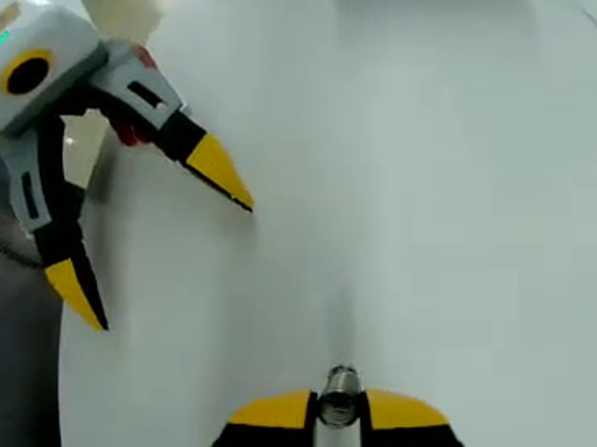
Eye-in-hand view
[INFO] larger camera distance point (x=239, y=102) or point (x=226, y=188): point (x=239, y=102)
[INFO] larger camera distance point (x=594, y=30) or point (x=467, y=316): point (x=594, y=30)
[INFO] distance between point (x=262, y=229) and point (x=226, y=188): 36 millimetres
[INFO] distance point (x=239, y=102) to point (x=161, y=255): 126 millimetres
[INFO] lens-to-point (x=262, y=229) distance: 219 millimetres
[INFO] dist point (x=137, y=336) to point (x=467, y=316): 213 millimetres
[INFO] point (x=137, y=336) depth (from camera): 207 millimetres
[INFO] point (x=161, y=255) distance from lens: 221 millimetres
